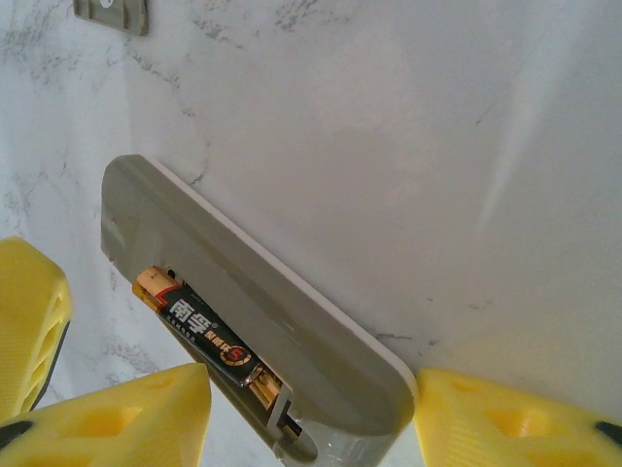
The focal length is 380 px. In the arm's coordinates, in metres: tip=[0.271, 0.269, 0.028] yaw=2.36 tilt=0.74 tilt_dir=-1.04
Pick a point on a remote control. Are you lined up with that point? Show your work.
Remote control: pixel (262, 282)
Going straight down, the gripper lands at: (313, 384)
Offset right in the image ≈ -0.018 m
Offset up in the image ≈ 0.021 m
Image right, in the arm's axes = (cos(yaw), sin(yaw)) = (cos(2.36), sin(2.36)) = (-0.710, 0.704)
Image up, in the arm's axes = (-sin(yaw), cos(yaw)) = (-0.704, -0.710)
Move = offset right × image right + offset up × image up = -0.018 × (-0.710, 0.704) + 0.021 × (-0.704, -0.710) = (-0.002, -0.028) m
Goal = tip + move = (0.271, 0.269) + (-0.002, -0.028) = (0.269, 0.241) m
Length of the move = √((-0.002)² + (-0.028)²) = 0.028 m
Lined up (within 0.02 m)? 0.028 ≥ 0.02, so no
